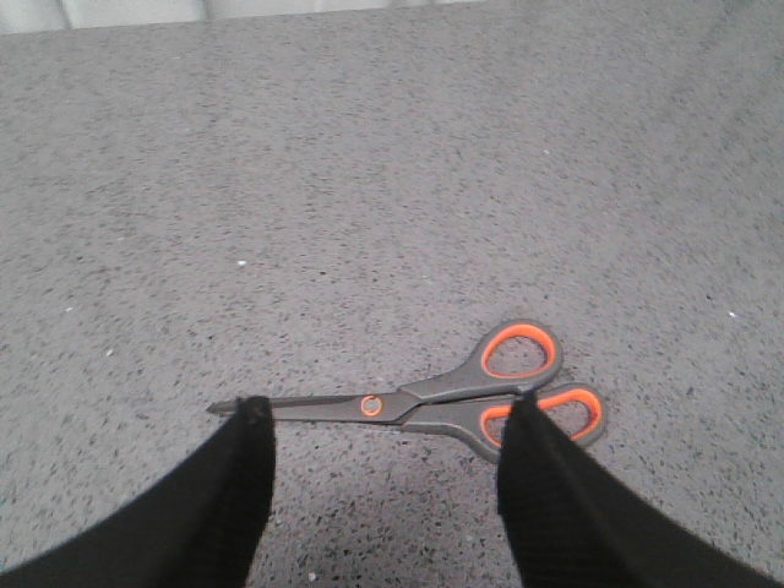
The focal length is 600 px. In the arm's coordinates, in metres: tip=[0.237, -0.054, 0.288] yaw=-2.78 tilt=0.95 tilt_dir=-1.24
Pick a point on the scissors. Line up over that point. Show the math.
Scissors: pixel (423, 399)
Where the gripper would land: (354, 575)
Offset right in the image ≈ 0.030 m
Offset up in the image ≈ 0.080 m
Image right, in the arm's axes = (cos(yaw), sin(yaw)) = (cos(-2.78), sin(-2.78)) = (-0.935, -0.354)
Image up, in the arm's axes = (-sin(yaw), cos(yaw)) = (0.354, -0.935)
Move = offset right · image right + offset up · image up = 0.030 · (-0.935, -0.354) + 0.080 · (0.354, -0.935) = (0.000, -0.085) m
Target = tip + move = (0.237, -0.054) + (0.000, -0.085) = (0.237, -0.139) m
Length of the move = √(0.000² + (-0.085)²) = 0.085 m
Already lined up (within 0.02 m)? 0.085 ≥ 0.02, so no
